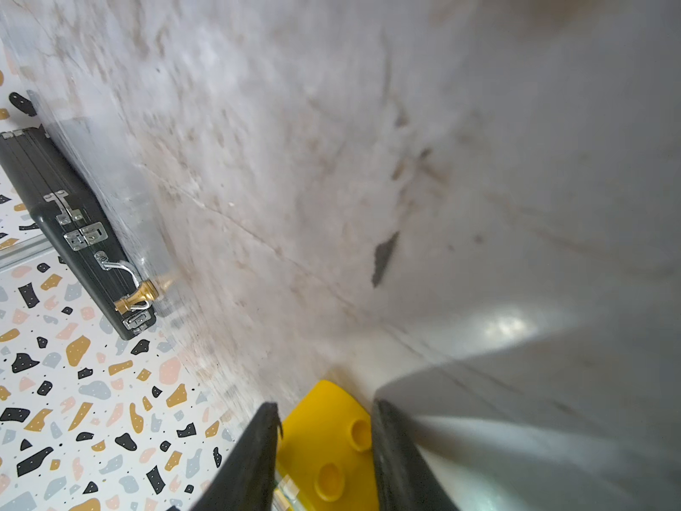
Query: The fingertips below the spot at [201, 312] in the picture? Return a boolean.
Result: True.
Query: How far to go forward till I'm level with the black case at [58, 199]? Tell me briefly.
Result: The axial distance from the jaws to the black case at [58, 199] is 27.1 cm.
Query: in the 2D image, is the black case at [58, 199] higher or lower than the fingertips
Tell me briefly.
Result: In the 2D image, the black case at [58, 199] appears higher than the fingertips.
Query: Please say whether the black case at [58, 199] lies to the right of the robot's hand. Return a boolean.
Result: false
